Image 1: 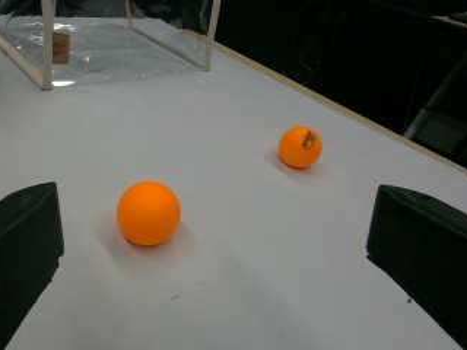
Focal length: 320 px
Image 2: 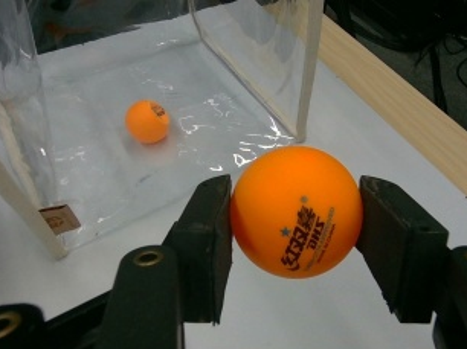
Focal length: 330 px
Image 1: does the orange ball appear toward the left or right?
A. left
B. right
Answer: A. left
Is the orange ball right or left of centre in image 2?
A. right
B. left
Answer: B. left
